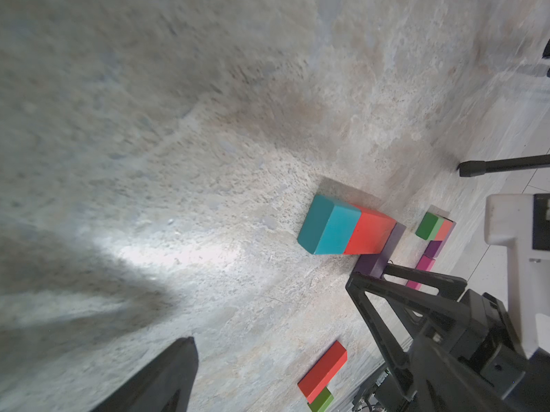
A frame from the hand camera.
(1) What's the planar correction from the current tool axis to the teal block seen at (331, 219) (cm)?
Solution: The in-plane displacement from the gripper axis to the teal block seen at (331, 219) amounts to 1.4 centimetres to the right and 3.0 centimetres up.
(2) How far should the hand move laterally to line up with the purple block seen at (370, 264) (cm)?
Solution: About 5.5 centimetres to the right.
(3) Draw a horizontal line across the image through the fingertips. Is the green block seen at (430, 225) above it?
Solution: Yes.
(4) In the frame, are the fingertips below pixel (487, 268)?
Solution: Yes.
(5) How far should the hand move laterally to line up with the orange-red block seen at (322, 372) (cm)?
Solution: About 1.8 centimetres to the right.
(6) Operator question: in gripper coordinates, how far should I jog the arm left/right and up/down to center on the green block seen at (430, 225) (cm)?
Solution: You'd move 14.8 centimetres to the right and 4.6 centimetres down.
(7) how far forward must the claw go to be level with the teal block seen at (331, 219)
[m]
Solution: Roughly 0.046 metres ahead of the tips.
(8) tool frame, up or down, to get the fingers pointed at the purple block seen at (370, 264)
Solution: You'd move down.
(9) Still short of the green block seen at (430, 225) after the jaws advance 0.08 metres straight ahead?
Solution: Yes.
